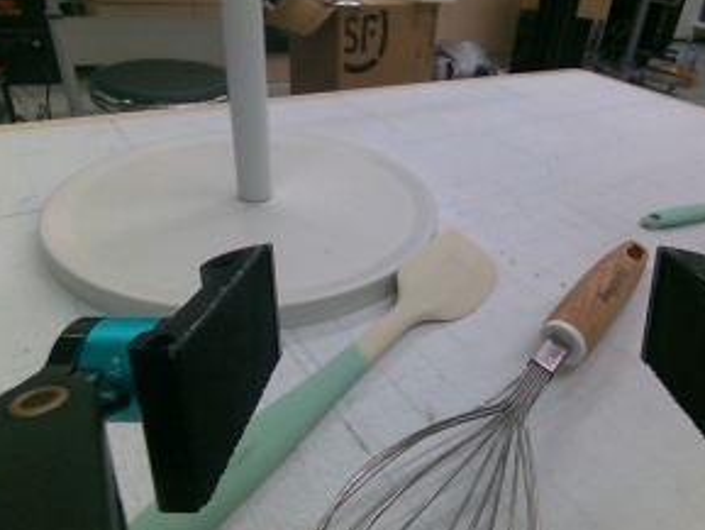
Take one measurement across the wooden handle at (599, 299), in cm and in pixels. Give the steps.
True size ~ 2.3 cm
Edge pixels: (577, 283), (618, 314)
Apparent size = sqrt((618 - 577)**2 + (314 - 283)**2) = 51 px
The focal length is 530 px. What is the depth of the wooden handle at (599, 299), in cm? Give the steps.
Distance from the camera = focal length * true size / apparent size = 530 * 2.3 / 51 = 23.9 cm
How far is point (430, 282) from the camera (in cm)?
25.2
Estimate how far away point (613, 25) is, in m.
3.32
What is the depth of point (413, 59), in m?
2.01
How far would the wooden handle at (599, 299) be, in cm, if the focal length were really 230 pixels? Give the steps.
Distance from the camera = focal length * true size / apparent size = 230 * 2.3 / 51 = 10.4 cm
